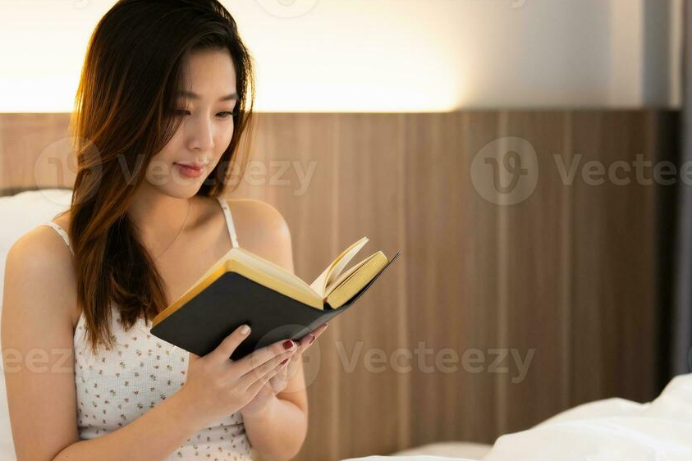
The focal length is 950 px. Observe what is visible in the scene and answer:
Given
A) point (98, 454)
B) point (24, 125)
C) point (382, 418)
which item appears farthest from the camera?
point (382, 418)

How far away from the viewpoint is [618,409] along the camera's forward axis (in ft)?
5.96

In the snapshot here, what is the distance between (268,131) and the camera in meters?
2.15

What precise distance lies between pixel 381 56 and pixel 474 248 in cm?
55

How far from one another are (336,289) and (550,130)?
143 cm

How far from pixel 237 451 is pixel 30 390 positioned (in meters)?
0.34

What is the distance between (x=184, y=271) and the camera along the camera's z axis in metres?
1.56

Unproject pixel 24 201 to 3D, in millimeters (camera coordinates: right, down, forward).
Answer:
(-614, -56, 1813)

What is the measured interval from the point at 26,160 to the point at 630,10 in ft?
5.84

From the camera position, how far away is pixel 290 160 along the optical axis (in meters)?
2.18

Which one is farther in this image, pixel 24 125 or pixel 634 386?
pixel 634 386

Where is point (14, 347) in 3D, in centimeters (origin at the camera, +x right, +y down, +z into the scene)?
(-49, 17, 140)

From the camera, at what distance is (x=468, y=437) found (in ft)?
8.07

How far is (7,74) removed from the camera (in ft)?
6.60

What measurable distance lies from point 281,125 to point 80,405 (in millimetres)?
906

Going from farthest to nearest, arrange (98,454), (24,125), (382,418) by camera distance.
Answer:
1. (382,418)
2. (24,125)
3. (98,454)

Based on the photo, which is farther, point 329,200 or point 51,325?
point 329,200

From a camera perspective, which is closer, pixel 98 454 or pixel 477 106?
pixel 98 454

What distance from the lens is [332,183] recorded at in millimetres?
2232

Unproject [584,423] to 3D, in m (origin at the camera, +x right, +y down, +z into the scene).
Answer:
(0.41, 0.33, 1.66)

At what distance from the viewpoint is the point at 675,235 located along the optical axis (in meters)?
2.61

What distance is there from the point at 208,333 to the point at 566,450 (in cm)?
69

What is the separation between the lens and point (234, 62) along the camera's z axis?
152 centimetres
